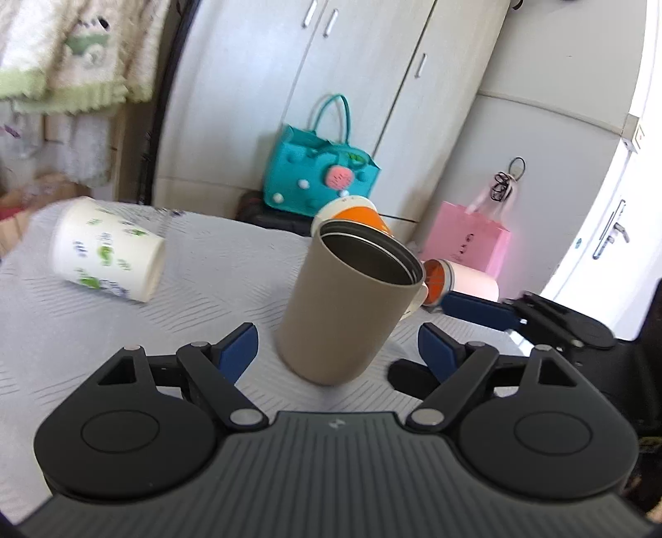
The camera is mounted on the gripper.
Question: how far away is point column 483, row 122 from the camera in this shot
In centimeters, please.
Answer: 104.7 cm

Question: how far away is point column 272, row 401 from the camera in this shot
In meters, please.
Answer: 0.185 m

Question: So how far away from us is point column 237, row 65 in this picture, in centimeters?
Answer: 72.5 cm

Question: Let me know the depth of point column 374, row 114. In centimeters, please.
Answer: 96.0 cm

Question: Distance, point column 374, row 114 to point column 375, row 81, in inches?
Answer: 4.5 in

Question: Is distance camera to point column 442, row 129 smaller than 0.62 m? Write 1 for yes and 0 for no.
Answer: 0

